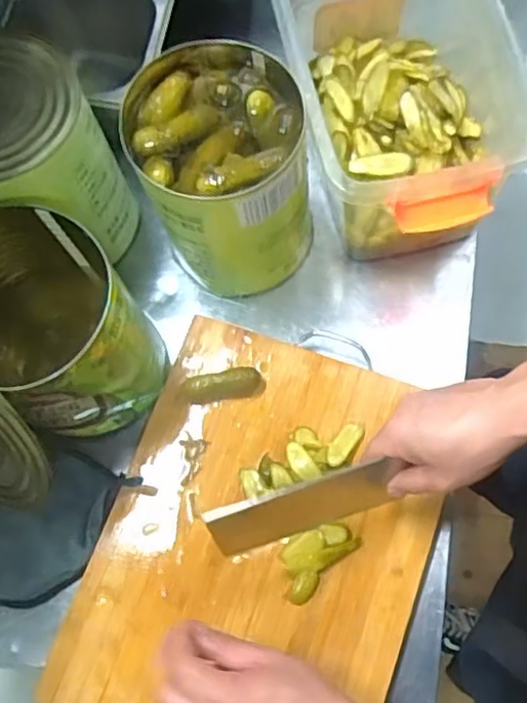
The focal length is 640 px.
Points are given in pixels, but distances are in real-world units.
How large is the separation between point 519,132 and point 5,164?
0.47 m

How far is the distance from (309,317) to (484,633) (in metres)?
0.36

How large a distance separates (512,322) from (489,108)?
912 mm

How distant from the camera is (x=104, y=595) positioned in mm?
586

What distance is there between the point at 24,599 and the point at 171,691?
9.57 inches

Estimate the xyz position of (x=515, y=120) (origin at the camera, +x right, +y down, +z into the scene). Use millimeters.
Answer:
(248, -223, 645)

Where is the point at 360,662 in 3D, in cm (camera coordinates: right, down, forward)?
(8.7, 28.3, 54.9)

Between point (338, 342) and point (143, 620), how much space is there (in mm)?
328

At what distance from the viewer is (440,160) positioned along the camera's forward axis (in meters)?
0.65

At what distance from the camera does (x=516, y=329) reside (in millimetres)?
1488

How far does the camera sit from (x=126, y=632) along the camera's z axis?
571 millimetres

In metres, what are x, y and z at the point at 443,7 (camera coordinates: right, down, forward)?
(0.187, -0.347, 0.699)

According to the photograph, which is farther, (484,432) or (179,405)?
(179,405)

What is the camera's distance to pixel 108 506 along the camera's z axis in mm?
626

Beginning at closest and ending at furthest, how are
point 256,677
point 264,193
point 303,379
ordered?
1. point 256,677
2. point 264,193
3. point 303,379

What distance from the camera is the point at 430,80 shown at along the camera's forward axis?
66.7 cm

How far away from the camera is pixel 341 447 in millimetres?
605

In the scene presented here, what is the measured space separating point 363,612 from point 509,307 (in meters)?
1.10

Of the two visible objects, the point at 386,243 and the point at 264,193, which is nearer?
the point at 264,193

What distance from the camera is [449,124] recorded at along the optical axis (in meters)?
0.65

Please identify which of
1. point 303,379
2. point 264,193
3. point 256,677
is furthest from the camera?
point 303,379

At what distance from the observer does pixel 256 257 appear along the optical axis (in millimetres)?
639

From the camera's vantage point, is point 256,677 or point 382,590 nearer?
point 256,677
